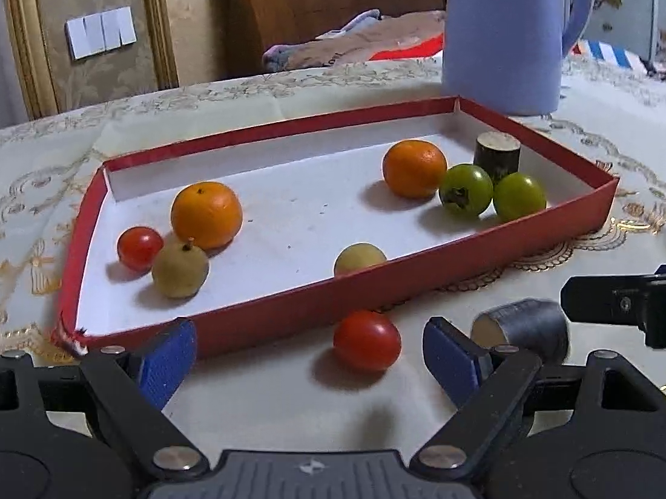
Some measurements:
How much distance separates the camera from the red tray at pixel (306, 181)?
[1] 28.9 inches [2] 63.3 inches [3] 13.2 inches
[3]
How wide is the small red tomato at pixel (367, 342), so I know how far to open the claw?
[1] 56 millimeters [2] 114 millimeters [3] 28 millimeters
[3]
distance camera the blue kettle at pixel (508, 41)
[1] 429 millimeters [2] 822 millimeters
[1]
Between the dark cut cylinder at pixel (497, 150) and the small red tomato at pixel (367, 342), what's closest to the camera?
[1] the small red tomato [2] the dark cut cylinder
[1]
